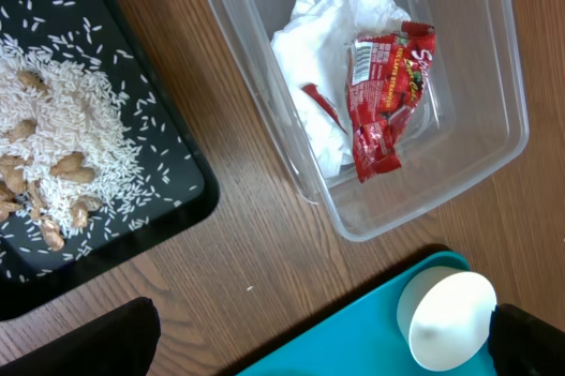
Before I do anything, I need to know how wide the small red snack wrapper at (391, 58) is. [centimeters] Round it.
6

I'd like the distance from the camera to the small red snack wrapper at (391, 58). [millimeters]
267

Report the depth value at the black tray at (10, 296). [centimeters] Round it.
27

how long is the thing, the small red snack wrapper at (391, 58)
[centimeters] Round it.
12

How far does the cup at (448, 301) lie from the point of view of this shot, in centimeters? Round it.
38

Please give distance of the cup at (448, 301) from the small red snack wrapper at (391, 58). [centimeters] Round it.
26

